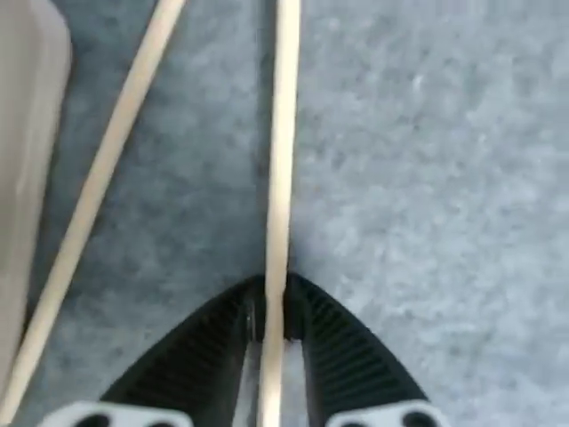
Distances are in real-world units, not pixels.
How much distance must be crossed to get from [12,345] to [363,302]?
0.100 m

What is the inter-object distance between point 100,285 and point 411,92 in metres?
0.104

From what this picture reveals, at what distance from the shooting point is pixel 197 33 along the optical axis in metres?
0.106

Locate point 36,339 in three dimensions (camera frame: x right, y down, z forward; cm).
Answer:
(-7.6, 3.7, 11.8)

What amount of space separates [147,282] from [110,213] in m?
0.022

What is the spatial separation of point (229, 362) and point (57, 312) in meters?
0.062

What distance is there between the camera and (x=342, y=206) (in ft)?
0.367

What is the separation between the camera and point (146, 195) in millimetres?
114

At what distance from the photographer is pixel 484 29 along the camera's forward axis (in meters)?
0.102

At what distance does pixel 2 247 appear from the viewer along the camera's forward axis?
10.1 centimetres

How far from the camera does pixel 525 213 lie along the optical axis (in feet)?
0.356

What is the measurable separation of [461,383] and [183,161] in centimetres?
10.3

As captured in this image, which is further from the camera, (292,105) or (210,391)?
(292,105)

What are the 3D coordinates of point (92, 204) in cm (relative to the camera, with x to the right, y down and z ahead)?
(-5.7, -0.3, 11.3)

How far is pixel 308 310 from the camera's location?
10.5 centimetres

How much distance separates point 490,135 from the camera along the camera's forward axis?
4.17 inches

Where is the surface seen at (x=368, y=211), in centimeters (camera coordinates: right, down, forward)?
(2.0, -0.1, 11.1)

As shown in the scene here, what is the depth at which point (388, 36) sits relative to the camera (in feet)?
0.340

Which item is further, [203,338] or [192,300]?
[192,300]

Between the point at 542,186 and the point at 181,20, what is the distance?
0.345 feet
